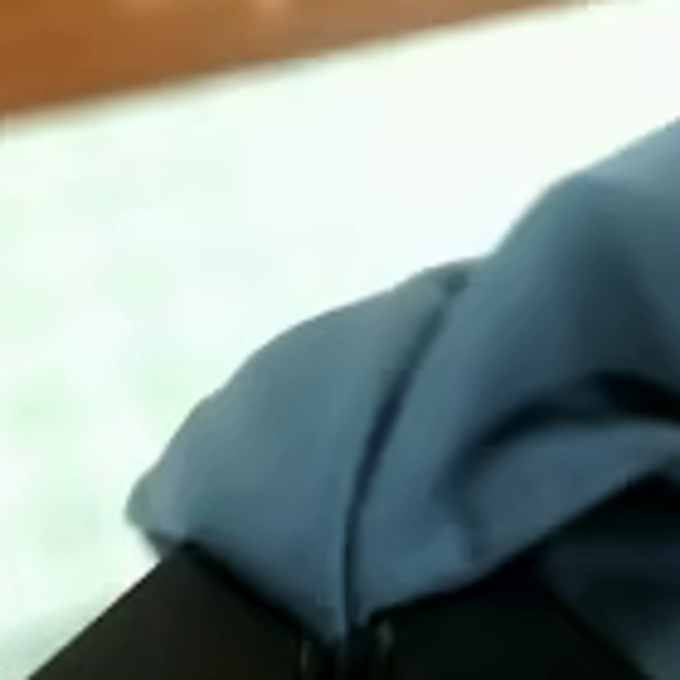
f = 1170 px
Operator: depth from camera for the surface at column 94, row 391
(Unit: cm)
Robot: 70.2
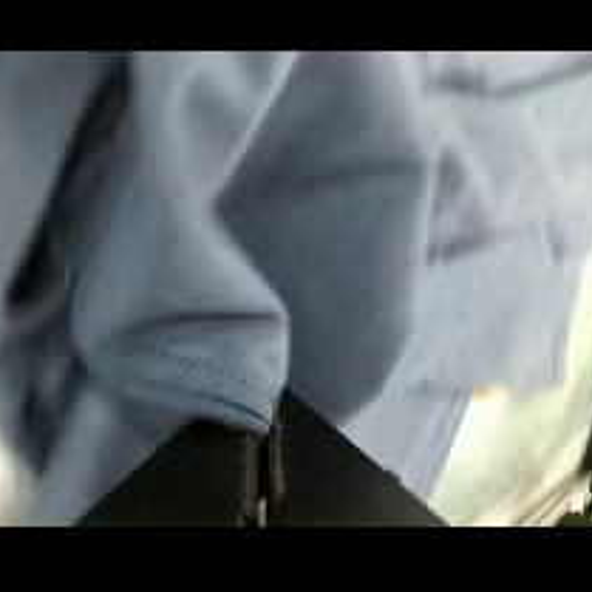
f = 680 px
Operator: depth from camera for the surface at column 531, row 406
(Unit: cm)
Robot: 52.8
